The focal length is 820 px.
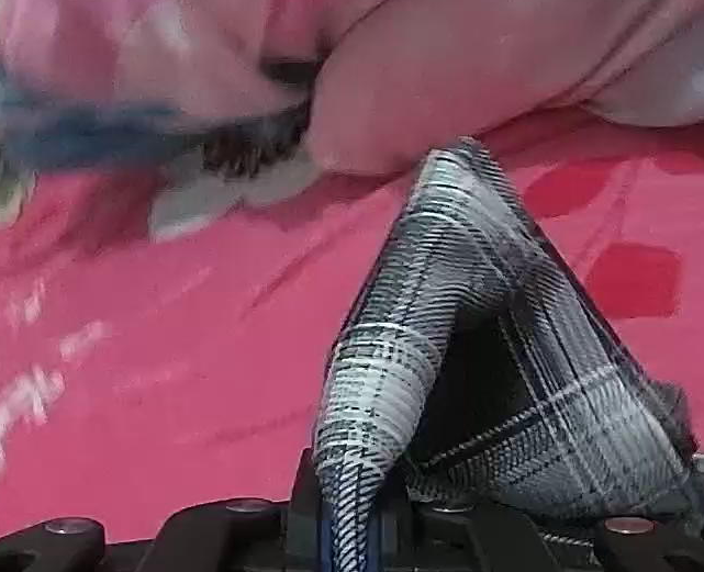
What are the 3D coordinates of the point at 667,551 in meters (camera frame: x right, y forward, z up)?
(0.034, 0.082, -0.029)

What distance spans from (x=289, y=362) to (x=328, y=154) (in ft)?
0.47

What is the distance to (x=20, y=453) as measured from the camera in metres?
0.46

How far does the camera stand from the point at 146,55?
482mm

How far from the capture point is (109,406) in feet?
1.47

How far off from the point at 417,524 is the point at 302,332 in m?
0.32

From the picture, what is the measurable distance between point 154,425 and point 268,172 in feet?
0.79

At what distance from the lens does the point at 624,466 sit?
0.437ft

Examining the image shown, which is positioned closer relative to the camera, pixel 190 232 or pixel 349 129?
pixel 349 129

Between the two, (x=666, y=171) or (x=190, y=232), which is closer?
(x=666, y=171)

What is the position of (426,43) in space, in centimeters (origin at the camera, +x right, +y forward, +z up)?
(3.7, 40.3, 12.2)

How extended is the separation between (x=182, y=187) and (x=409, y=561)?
58.4cm

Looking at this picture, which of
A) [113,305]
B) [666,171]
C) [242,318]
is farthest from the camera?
[113,305]

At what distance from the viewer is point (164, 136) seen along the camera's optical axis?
631 millimetres

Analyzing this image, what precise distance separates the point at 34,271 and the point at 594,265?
0.51 metres

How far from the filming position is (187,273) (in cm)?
53.4

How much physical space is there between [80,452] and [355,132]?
23.6 cm

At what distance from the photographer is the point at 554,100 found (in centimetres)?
40.8

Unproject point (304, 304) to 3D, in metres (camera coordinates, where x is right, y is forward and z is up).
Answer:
(-0.025, 0.436, -0.010)

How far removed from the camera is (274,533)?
0.10 metres

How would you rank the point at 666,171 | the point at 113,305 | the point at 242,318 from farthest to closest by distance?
the point at 113,305, the point at 242,318, the point at 666,171

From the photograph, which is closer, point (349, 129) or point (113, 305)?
point (349, 129)

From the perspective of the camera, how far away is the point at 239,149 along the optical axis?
0.64 meters
